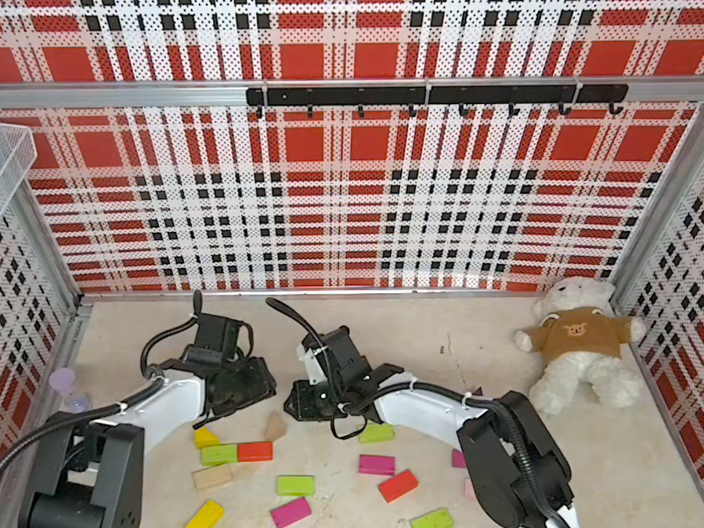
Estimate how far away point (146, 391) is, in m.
0.62
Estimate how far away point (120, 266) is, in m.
1.23
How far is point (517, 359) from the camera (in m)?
1.12
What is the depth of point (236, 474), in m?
0.97
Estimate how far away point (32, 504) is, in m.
0.52
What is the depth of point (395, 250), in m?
1.23
